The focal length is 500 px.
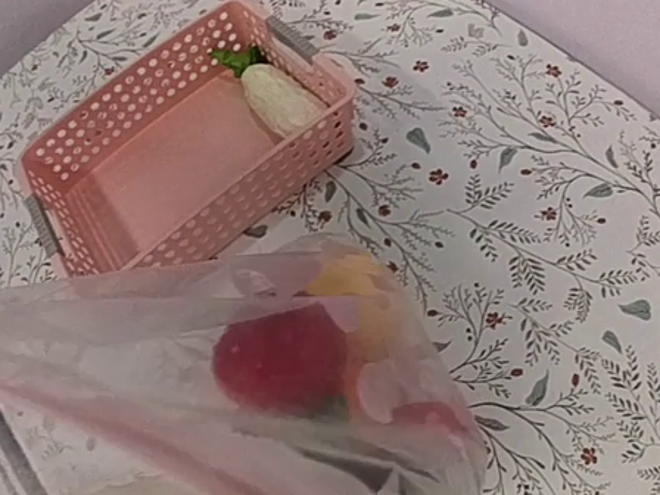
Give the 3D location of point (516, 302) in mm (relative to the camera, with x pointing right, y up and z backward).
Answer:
(154, -45, -394)

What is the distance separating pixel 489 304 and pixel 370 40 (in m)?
0.327

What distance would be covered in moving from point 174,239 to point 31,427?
10.23 inches

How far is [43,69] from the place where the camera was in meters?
0.626

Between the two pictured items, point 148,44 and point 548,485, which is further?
point 148,44

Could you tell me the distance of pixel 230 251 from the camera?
45.1 cm

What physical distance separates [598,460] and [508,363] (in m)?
0.111

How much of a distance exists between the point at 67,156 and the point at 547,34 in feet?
1.817

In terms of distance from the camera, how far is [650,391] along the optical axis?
0.344m

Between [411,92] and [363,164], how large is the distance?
3.97 inches

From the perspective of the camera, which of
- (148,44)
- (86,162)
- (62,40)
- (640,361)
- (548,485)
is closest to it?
(548,485)

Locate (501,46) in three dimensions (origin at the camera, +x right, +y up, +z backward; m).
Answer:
(0.188, 0.228, -0.510)

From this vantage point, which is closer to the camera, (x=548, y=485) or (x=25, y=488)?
(x=548, y=485)

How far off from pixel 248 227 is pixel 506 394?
0.877 feet

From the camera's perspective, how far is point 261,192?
1.388 ft

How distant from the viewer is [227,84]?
0.533m

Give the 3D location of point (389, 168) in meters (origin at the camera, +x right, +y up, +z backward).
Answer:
(0.055, 0.074, -0.464)

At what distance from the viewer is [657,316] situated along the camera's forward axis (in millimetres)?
367

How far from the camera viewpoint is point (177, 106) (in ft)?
1.745

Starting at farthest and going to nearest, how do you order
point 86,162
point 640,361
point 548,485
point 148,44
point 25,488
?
point 148,44 → point 86,162 → point 25,488 → point 640,361 → point 548,485

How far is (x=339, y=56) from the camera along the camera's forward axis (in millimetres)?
533

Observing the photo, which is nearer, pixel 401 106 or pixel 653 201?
pixel 653 201

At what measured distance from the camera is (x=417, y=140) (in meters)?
0.471
